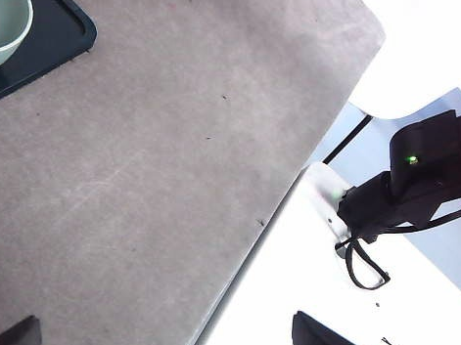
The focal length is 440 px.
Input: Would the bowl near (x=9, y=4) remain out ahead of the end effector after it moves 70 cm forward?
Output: nope
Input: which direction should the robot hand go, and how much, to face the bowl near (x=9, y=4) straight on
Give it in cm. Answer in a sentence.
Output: To point right at the bowl near (x=9, y=4), I need to shift 13 cm left and 11 cm up.
